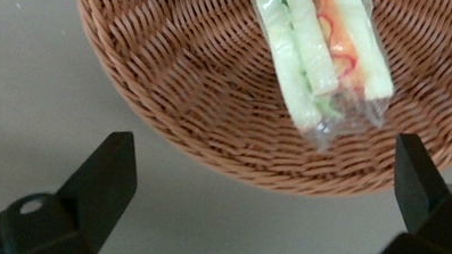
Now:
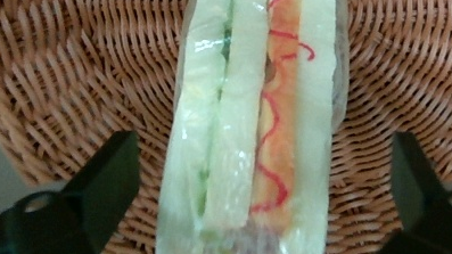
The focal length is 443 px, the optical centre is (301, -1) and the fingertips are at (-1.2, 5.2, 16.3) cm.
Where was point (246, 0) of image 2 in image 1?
out of view
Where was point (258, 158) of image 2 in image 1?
[330, 50]
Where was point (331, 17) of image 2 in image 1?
out of view
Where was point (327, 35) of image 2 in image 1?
out of view
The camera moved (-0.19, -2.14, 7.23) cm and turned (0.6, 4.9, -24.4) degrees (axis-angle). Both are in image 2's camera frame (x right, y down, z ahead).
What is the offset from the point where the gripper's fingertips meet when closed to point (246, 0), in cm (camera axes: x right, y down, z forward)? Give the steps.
Same point in image 1: out of view, so can't triangulate
Depth by eye ≈ 14.8 cm
Right of the camera = (x - centre x) · depth / focal length = (246 - 301) · 14.8 / 443 = -1.8 cm
Down from the camera = (y - centre y) · depth / focal length = (0 - (-1)) · 14.8 / 443 = 0.0 cm
From the fingertips = (right, down, depth) - fingertips = (-1.8, 0.0, 14.8) - (-1.2, 5.2, 16.3) = (-0.6, -5.2, -1.5) cm
Between the fingers? no
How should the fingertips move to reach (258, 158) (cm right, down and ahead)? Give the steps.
Same point in image 1: (330, 50)
Lens distortion: small
Without the rotation = (330, 50) rotated by (-0.6, -4.9, 24.4) degrees = (269, 54)
Parallax in y = 54 - 158 = -104 px
Pixels from centre = 54 - (-1) = 55 px
Depth = (focal length · move down - pixels from centre · move ahead) / parallax = (443 · (-2.14) - 55 · 7.23) / (-104) = (-948.02 - 397.65) / (-104) = -1345.67 / (-104) = 12.9 cm
Right of the camera = (x - centre x) · depth / focal length = (258 - 301) · 12.9 / 443 = -1.3 cm
Down from the camera = (y - centre y) · depth / focal length = (158 - (-1)) · 12.9 / 443 = 4.6 cm
From the fingertips = (right, down, depth) - fingertips = (-1.3, 4.6, 12.9) - (-1.2, 5.2, 16.3) = (-0.1, -0.6, -3.4) cm
Between the fingers? maybe
